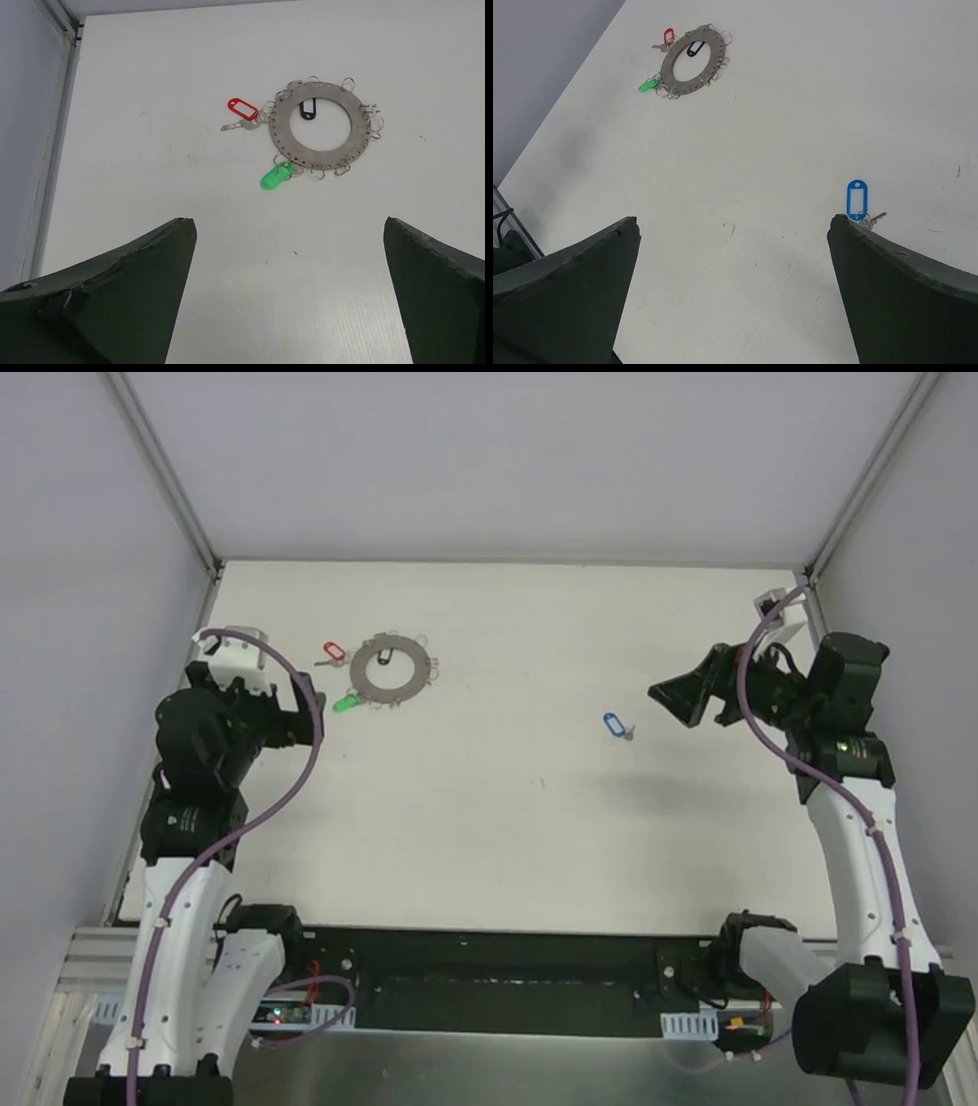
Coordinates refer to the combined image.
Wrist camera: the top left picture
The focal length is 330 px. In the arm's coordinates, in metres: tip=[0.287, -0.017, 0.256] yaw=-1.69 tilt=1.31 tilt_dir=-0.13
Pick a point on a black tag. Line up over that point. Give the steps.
Black tag: pixel (308, 110)
Where the gripper would land: (284, 293)
Error right in the image ≈ 0.032 m
Error up in the image ≈ 0.248 m
Image right, in the arm's axes = (cos(yaw), sin(yaw)) = (cos(-1.69), sin(-1.69)) = (-0.119, -0.993)
Image up, in the arm's axes = (-sin(yaw), cos(yaw)) = (0.993, -0.119)
Move = error right × image right + error up × image up = 0.032 × (-0.119, -0.993) + 0.248 × (0.993, -0.119) = (0.242, -0.061) m
Goal = tip + move = (0.287, -0.017) + (0.242, -0.061) = (0.529, -0.078) m
Length of the move = √(0.242² + (-0.061)²) = 0.250 m
Lined up to begin with (within 0.02 m)? 0.250 ≥ 0.02, so no
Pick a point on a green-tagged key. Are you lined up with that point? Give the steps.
Green-tagged key: pixel (276, 176)
Where the gripper would land: (284, 293)
Error right in the image ≈ -0.013 m
Error up in the image ≈ 0.142 m
Image right, in the arm's axes = (cos(yaw), sin(yaw)) = (cos(-1.69), sin(-1.69)) = (-0.119, -0.993)
Image up, in the arm's axes = (-sin(yaw), cos(yaw)) = (0.993, -0.119)
Move = error right × image right + error up × image up = -0.013 × (-0.119, -0.993) + 0.142 × (0.993, -0.119) = (0.143, -0.004) m
Goal = tip + move = (0.287, -0.017) + (0.143, -0.004) = (0.430, -0.021) m
Length of the move = √(0.143² + (-0.004)²) = 0.143 m
Lined up (within 0.02 m)? 0.143 ≥ 0.02, so no
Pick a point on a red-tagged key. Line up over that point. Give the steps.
Red-tagged key: pixel (243, 111)
Where the gripper would land: (284, 293)
Error right in the image ≈ -0.062 m
Error up in the image ≈ 0.246 m
Image right, in the arm's axes = (cos(yaw), sin(yaw)) = (cos(-1.69), sin(-1.69)) = (-0.119, -0.993)
Image up, in the arm's axes = (-sin(yaw), cos(yaw)) = (0.993, -0.119)
Move = error right × image right + error up × image up = -0.062 × (-0.119, -0.993) + 0.246 × (0.993, -0.119) = (0.252, 0.032) m
Goal = tip + move = (0.287, -0.017) + (0.252, 0.032) = (0.539, 0.015) m
Length of the move = √(0.252² + 0.032²) = 0.254 m
Lined up to begin with (within 0.02 m)? 0.254 ≥ 0.02, so no
